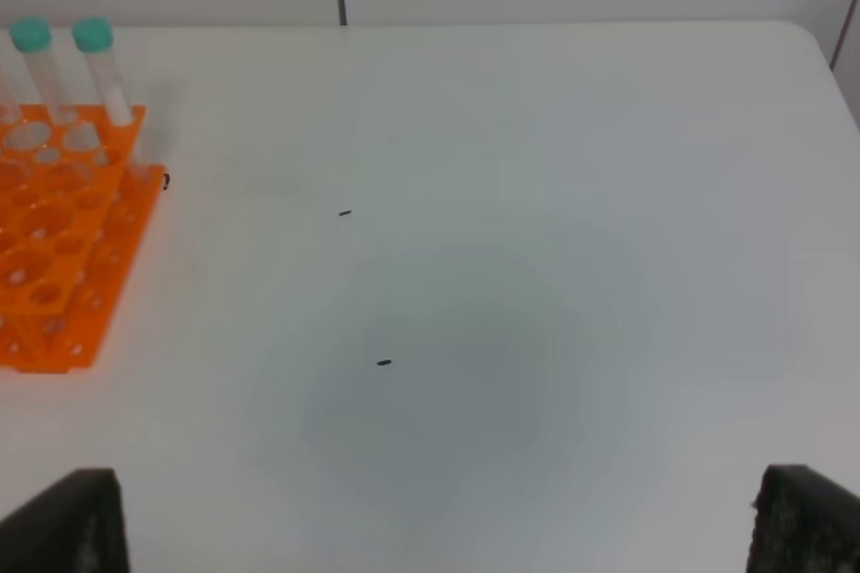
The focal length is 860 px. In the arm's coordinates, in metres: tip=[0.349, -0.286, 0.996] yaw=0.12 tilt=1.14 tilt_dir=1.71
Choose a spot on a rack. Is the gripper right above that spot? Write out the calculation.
Rack: pixel (26, 258)
Spot straight below the gripper: below the image
Error right in the image ≈ -0.208 m
Error up in the image ≈ 0.279 m
Image right, in the arm's axes = (cos(yaw), sin(yaw)) = (cos(0.12), sin(0.12)) = (0.993, 0.120)
Image up, in the arm's axes = (-sin(yaw), cos(yaw)) = (-0.120, 0.993)
Move = error right * image right + error up * image up = -0.208 * (0.993, 0.120) + 0.279 * (-0.120, 0.993) = (-0.240, 0.252) m
Goal = tip + move = (0.349, -0.286) + (-0.240, 0.252) = (0.109, -0.034) m
Distance to move = sqrt((-0.240)^2 + 0.252^2) = 0.348 m
Lined up (within 0.02 m)? 0.348 >= 0.02, so no
